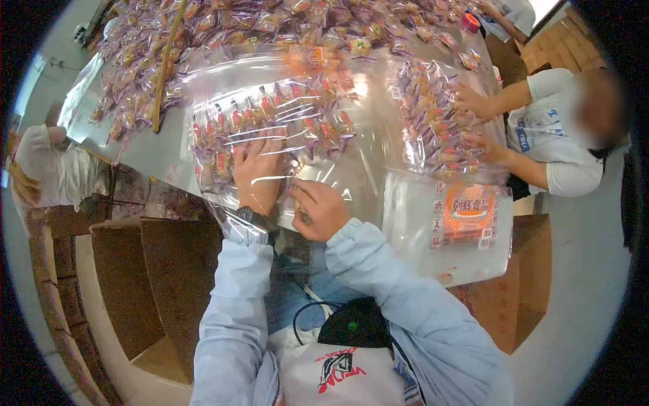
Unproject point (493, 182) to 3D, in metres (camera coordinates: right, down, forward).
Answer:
(0.455, -0.048, 0.404)

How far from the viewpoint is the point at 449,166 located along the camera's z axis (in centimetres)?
38.4

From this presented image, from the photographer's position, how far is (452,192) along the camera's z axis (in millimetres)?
407

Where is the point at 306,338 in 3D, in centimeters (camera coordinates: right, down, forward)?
(-2.8, 29.1, 37.0)

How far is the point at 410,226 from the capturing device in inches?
16.20

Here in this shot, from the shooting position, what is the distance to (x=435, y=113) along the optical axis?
1.341 ft

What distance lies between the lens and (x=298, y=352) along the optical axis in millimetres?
329

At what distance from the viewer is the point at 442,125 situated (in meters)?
0.403

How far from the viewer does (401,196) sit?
41.5cm

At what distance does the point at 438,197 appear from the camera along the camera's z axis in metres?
0.408

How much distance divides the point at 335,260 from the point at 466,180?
355 mm

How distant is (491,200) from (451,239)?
0.573 ft

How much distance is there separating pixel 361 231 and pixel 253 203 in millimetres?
197

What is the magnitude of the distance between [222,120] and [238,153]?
9.1 centimetres

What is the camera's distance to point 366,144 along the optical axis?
0.445 m

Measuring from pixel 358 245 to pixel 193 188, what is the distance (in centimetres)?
37.9

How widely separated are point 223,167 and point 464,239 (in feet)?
1.856

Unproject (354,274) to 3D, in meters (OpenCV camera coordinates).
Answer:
(0.066, 0.141, 0.380)
